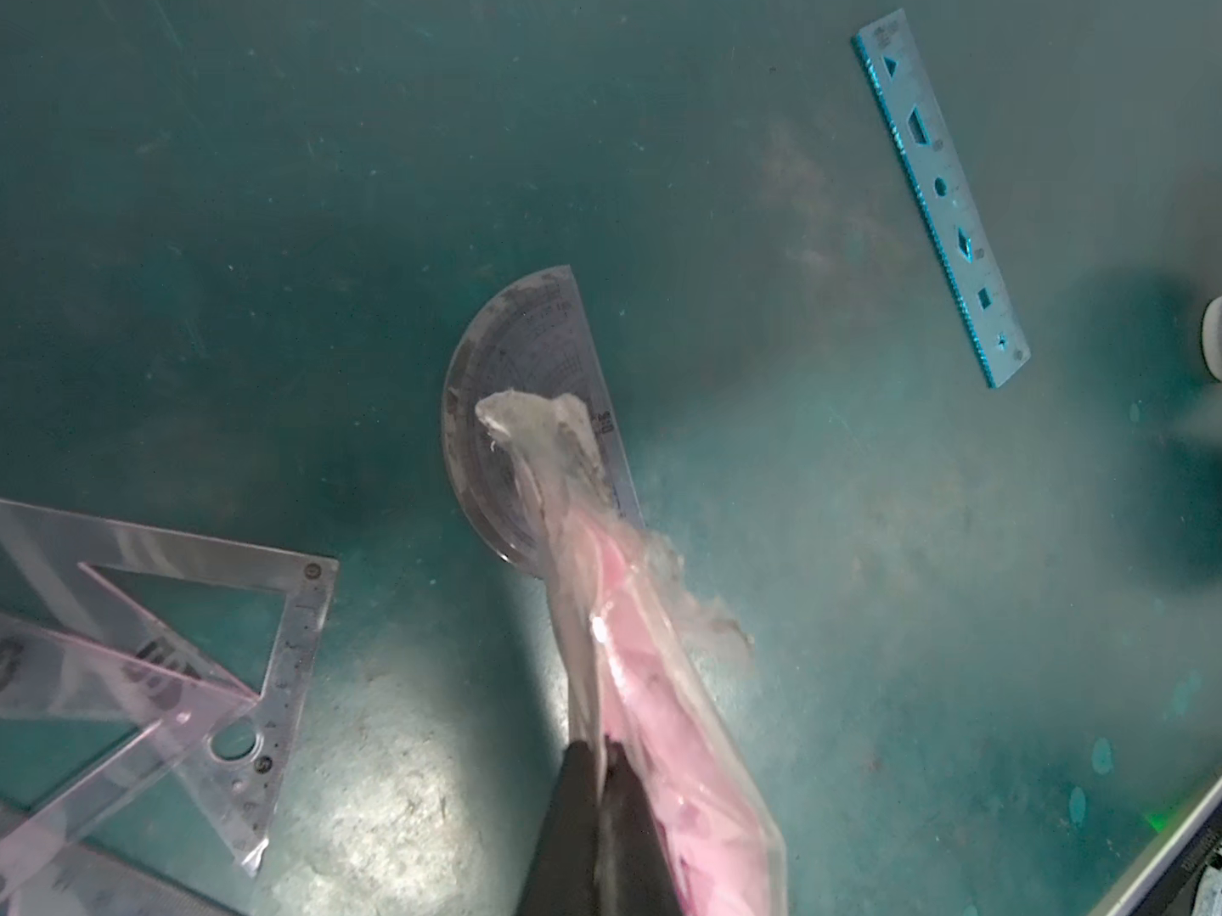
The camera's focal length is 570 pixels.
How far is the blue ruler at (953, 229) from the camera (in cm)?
23.4
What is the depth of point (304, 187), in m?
0.155
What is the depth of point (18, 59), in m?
0.132
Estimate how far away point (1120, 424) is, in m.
0.300
